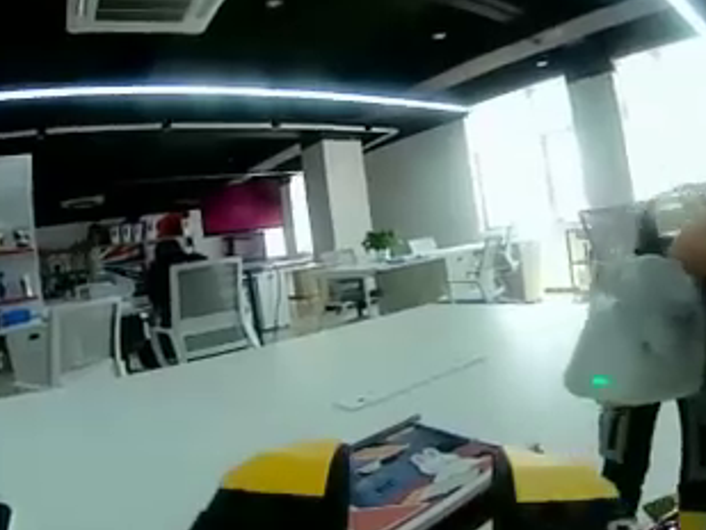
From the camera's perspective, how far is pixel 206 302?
2.51m

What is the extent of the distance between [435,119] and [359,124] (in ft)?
2.84

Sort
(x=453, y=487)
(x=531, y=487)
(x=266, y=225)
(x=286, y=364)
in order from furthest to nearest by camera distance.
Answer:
(x=266, y=225)
(x=286, y=364)
(x=453, y=487)
(x=531, y=487)

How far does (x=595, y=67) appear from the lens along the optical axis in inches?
150.96

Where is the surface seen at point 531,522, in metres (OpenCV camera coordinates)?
(0.033, 0.050, 0.079)

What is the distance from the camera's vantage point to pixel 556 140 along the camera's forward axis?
435.2 centimetres

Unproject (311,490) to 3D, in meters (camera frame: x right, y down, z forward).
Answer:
(-0.009, 0.046, 0.091)

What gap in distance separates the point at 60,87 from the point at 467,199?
412.3cm

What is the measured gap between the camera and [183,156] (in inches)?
210.55

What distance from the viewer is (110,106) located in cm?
402.5

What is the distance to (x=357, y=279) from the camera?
490.5 cm

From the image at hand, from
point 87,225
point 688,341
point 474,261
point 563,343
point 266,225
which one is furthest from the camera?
point 87,225

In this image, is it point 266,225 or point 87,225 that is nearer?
point 266,225

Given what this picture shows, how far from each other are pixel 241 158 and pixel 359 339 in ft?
15.43

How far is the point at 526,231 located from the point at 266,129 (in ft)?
9.53

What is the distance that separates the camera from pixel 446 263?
4341mm

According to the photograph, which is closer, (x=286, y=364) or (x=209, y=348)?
(x=286, y=364)

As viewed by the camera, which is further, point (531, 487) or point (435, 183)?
point (435, 183)

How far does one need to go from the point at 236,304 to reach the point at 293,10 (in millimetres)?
2002

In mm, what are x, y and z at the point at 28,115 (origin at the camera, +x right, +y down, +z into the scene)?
(-3177, -1337, 3716)

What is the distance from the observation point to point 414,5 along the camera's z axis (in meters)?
3.13

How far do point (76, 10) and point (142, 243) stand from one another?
341.0 cm

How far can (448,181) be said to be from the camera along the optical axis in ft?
17.09
